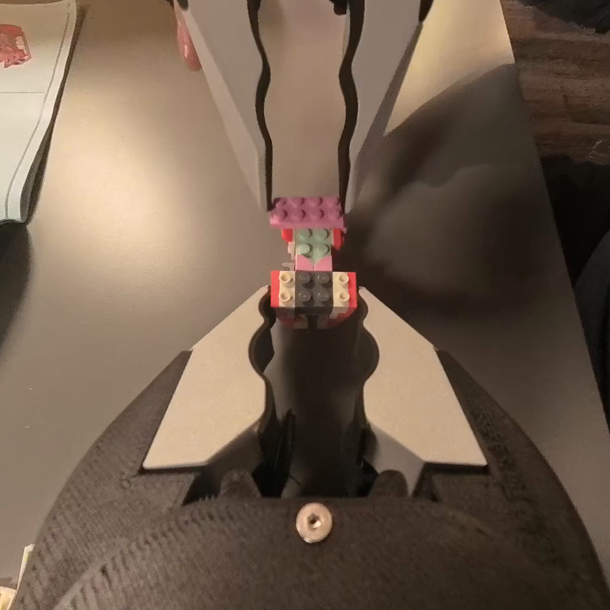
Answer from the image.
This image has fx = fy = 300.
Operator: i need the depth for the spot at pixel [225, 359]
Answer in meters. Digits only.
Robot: 0.090
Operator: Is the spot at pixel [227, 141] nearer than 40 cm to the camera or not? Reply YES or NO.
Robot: YES.
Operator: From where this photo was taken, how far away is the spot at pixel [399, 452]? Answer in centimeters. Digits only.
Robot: 6.3
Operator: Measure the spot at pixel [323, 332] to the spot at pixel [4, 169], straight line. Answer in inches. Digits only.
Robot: 8.2
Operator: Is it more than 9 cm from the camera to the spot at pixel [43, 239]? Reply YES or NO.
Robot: YES.
